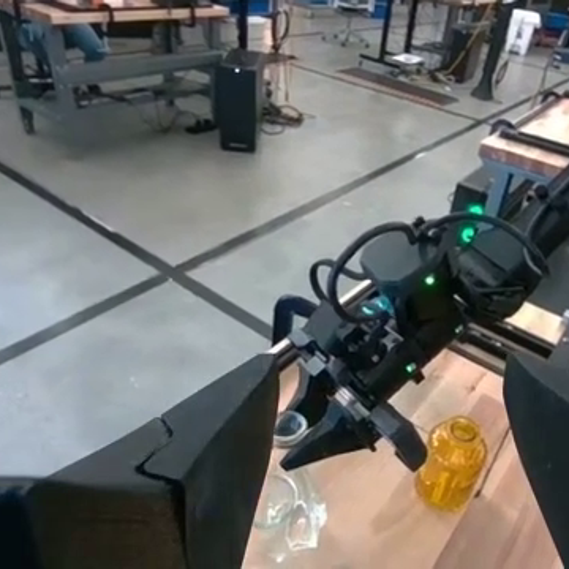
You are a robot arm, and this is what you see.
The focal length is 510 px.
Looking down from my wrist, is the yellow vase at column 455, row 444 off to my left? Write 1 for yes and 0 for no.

0

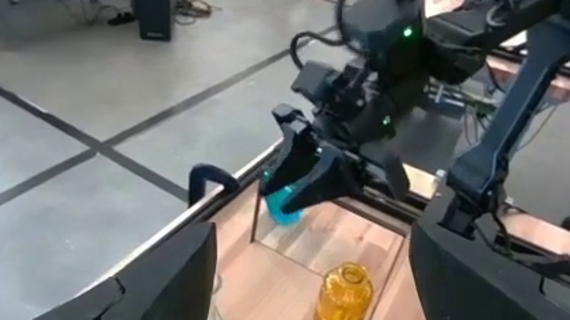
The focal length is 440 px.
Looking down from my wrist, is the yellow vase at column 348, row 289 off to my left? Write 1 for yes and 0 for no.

0

